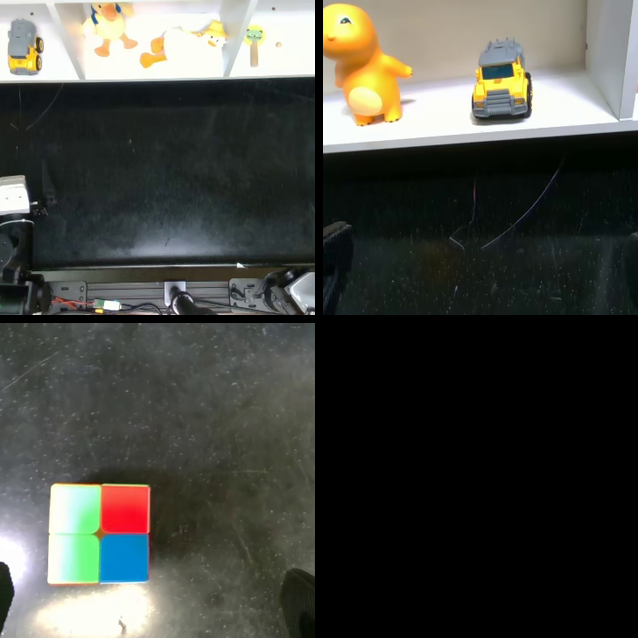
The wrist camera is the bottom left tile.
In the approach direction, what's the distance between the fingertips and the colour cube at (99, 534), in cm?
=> 4.2
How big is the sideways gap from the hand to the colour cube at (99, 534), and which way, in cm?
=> left: 2.5
